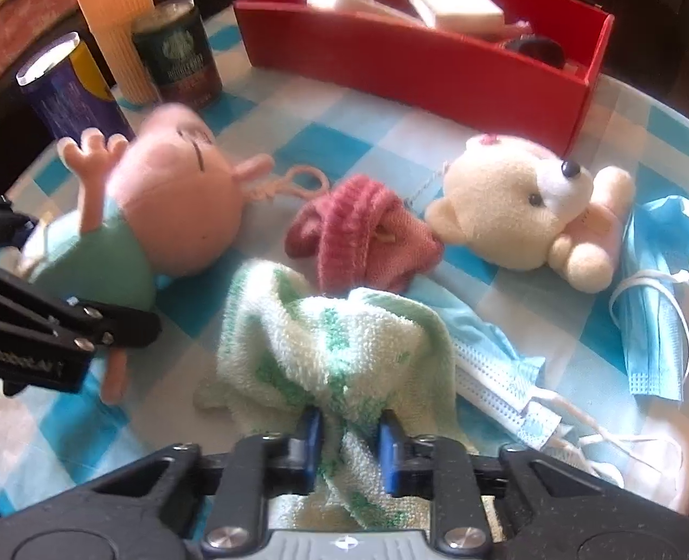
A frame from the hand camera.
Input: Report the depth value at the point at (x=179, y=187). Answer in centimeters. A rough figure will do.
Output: 17 centimeters.
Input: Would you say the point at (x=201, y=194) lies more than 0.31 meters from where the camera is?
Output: Nope.
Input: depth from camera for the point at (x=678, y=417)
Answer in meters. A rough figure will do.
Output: 0.15 meters.
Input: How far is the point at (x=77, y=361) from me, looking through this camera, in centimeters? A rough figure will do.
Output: 11 centimeters.
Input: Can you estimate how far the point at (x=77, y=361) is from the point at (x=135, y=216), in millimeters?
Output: 80 millimeters.
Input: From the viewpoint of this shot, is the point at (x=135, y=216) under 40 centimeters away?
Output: Yep.
